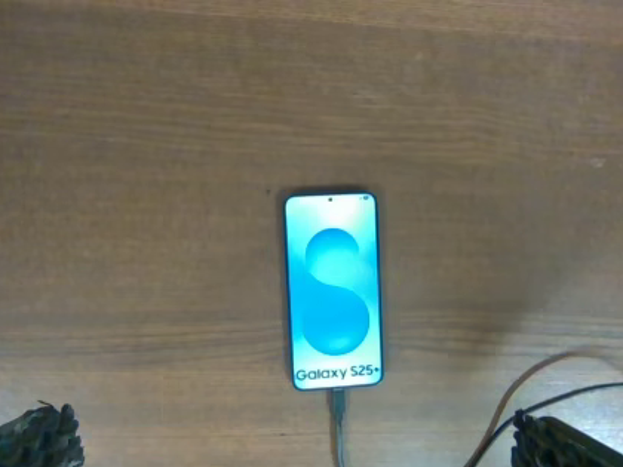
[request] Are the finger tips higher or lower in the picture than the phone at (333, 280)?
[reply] In the picture, the finger tips appear lower than the phone at (333, 280).
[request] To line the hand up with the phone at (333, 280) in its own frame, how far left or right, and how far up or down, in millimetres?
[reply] To line the gripper up with the phone at (333, 280) in its own frame, it should move 21mm right and 108mm down.
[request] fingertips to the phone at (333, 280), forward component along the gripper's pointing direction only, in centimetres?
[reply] 27.4cm forward.
